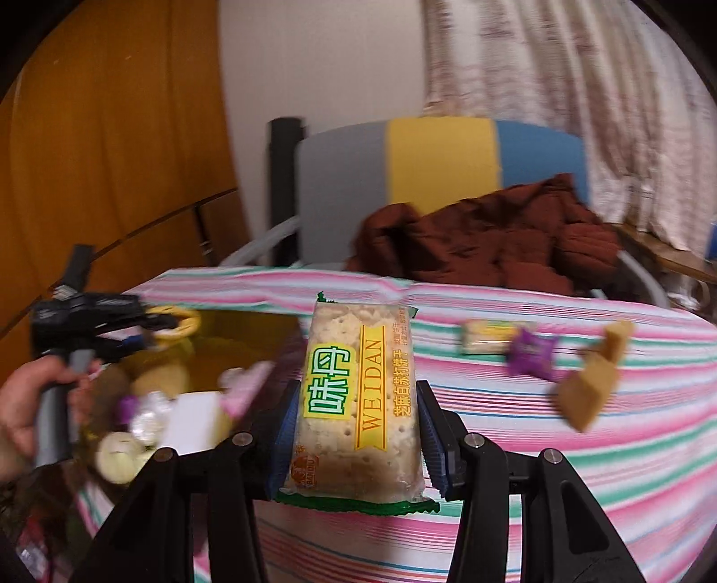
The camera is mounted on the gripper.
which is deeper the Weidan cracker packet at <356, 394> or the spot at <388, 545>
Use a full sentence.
Between the Weidan cracker packet at <356, 394> and the spot at <388, 545>, the more distant from the lens is the spot at <388, 545>.

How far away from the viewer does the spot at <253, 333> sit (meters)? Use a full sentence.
The range from the camera to the spot at <253, 333> is 0.357m.

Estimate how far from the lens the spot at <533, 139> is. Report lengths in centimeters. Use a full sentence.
The depth of the spot at <533, 139> is 66.6cm.

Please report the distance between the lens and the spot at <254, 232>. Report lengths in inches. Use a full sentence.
The camera sees the spot at <254, 232> at a depth of 59.3in.

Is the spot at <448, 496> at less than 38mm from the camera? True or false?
false

